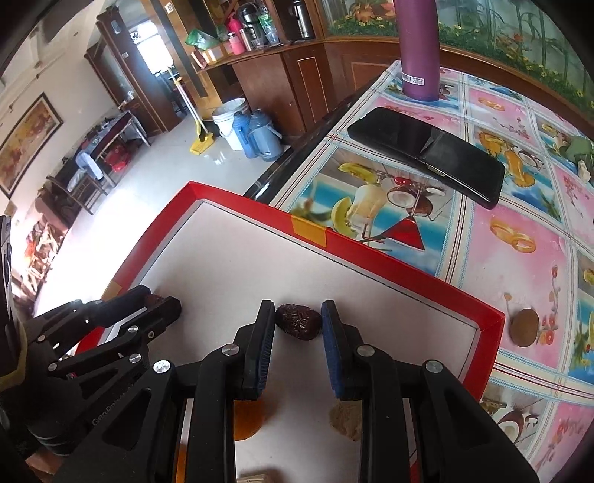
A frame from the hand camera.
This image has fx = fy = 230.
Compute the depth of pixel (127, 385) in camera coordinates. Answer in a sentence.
The depth is 6.8 centimetres.
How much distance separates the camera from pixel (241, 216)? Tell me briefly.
Approximately 18.3 centimetres.
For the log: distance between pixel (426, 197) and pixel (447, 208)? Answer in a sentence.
My estimate is 2.1 centimetres.
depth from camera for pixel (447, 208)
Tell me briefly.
15.8 centimetres from the camera.
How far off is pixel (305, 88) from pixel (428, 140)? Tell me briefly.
Looks like 124.0 centimetres.
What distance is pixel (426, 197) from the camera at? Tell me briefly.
Around 16.9 centimetres.
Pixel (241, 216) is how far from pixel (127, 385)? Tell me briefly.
Roughly 14.8 centimetres in a straight line.
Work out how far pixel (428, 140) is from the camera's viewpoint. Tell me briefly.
Approximately 18.5 centimetres.
